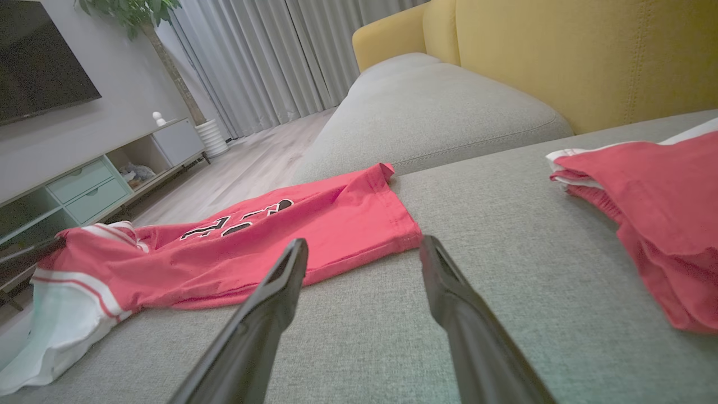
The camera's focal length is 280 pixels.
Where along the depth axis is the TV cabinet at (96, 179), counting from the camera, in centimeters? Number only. 177
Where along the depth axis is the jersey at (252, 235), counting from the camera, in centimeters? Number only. 28
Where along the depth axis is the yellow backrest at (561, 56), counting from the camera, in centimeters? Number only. 48
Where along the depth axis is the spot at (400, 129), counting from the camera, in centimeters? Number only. 56
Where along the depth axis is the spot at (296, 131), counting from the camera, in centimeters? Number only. 290
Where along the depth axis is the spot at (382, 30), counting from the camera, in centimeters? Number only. 230
